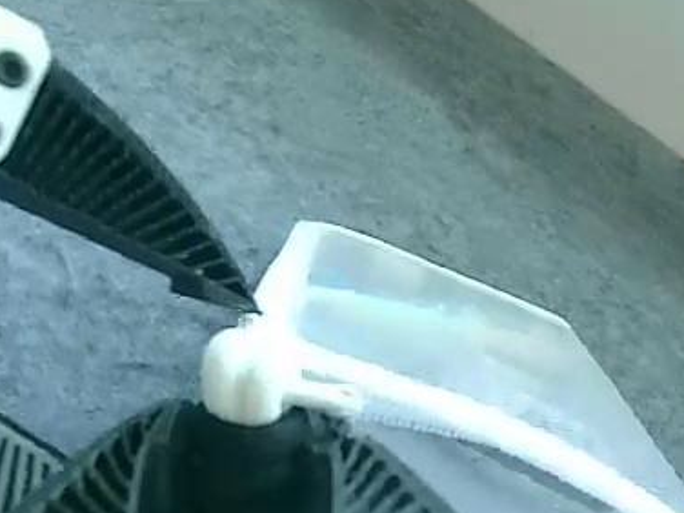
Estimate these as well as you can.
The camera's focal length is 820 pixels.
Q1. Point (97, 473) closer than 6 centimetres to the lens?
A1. No.

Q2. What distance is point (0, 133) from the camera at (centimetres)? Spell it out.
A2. Thirteen centimetres.

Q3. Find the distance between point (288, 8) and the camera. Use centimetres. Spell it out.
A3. Forty-seven centimetres.

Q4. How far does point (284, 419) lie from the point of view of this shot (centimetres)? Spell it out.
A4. Eleven centimetres.

